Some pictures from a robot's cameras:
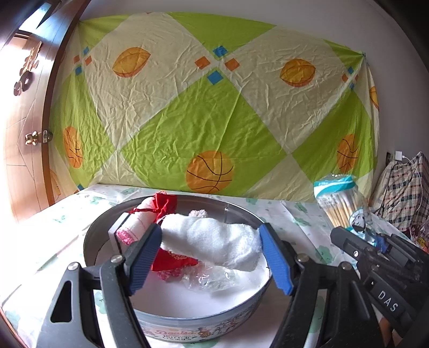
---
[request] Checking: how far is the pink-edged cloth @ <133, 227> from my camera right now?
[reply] 190 millimetres
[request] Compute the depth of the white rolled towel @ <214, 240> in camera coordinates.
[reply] 110 millimetres
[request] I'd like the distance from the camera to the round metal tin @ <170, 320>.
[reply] 86 millimetres
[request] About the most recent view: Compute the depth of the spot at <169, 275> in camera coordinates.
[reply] 186 millimetres
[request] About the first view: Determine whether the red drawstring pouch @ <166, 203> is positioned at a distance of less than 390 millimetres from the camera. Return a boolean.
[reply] true
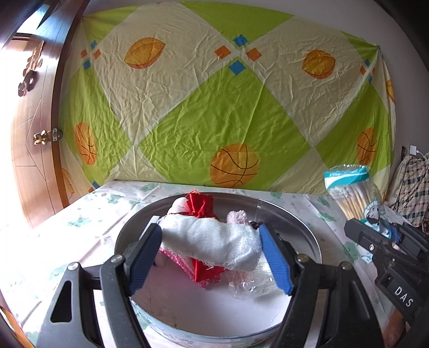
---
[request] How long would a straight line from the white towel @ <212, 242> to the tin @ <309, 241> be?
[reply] 165 millimetres
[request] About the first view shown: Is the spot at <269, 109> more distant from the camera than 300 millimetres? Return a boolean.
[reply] true
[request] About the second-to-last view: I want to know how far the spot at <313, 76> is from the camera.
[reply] 392 millimetres
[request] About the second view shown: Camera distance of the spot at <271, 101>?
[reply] 396 millimetres
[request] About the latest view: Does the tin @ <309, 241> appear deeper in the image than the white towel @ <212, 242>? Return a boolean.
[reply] true
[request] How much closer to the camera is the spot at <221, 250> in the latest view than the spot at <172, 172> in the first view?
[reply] 394 millimetres
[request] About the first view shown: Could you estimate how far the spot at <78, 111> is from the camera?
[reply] 427 millimetres
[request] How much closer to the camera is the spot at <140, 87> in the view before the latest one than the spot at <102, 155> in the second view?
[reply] 75 millimetres
